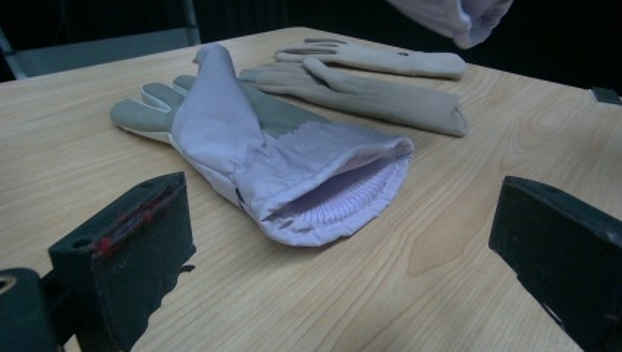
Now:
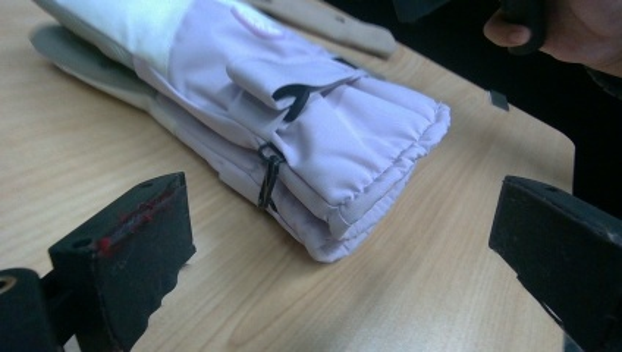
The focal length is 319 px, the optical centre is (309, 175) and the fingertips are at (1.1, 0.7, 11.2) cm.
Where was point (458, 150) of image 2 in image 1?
[561, 153]
